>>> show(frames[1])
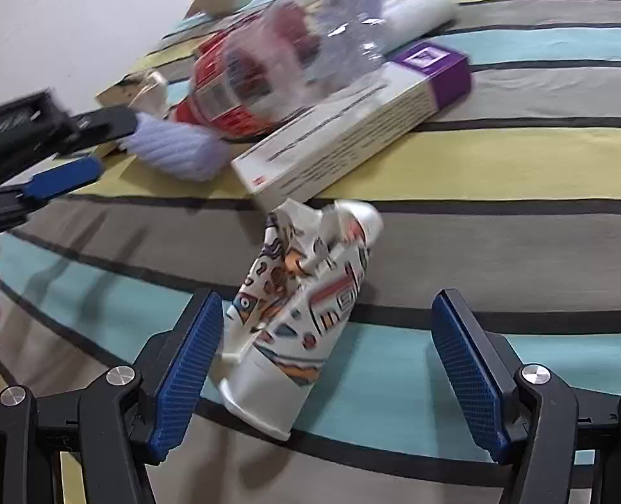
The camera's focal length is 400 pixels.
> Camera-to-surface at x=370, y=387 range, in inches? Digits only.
5.0
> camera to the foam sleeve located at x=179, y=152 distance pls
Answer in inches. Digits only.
8.3
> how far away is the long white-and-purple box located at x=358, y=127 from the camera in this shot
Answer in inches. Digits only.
6.9
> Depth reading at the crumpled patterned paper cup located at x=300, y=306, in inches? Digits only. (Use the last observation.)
4.7
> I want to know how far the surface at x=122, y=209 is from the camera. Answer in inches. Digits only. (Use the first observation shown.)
9.8
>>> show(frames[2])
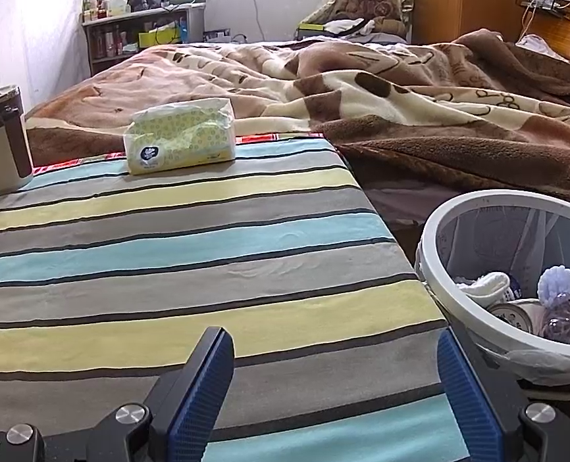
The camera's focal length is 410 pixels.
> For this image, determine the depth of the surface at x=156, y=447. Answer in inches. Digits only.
2.8
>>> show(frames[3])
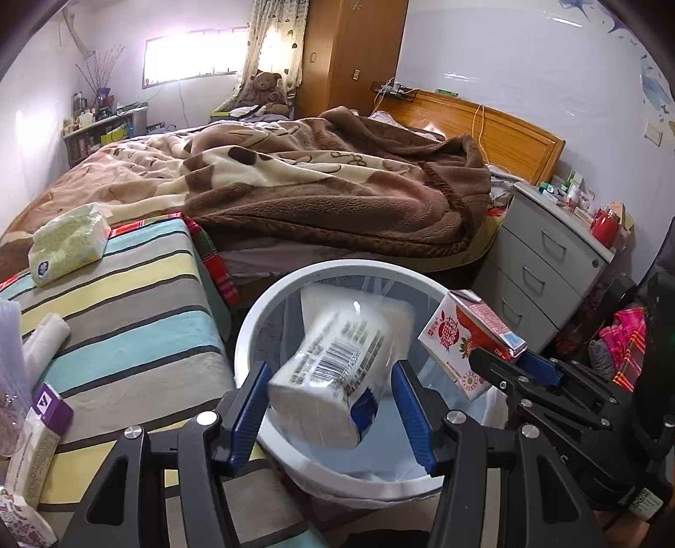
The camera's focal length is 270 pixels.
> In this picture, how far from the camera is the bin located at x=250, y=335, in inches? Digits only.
8.0
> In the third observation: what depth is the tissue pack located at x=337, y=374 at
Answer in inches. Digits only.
3.6
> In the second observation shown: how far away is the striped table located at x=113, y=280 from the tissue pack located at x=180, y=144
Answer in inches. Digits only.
8.4
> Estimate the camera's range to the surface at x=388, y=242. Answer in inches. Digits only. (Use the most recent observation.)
21.6
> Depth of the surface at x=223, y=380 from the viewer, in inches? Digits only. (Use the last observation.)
6.9
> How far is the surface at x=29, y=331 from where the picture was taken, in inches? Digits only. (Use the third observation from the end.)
8.5
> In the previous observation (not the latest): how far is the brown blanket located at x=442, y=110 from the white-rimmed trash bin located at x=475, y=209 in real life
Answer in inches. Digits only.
17.7
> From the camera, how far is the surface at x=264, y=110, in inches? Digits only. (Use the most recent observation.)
75.6
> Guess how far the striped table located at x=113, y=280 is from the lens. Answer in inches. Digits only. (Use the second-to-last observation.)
12.2
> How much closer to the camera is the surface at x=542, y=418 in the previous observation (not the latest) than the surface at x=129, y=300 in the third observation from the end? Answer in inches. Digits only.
5.1
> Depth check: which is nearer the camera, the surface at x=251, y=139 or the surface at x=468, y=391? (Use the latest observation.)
surface at x=468, y=391
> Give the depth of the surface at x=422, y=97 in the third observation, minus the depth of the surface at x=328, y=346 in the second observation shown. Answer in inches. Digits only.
44.4
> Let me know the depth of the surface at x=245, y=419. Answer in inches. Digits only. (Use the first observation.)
4.7
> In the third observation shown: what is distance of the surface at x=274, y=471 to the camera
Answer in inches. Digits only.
5.2
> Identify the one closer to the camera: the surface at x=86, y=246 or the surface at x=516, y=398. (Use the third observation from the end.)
surface at x=516, y=398
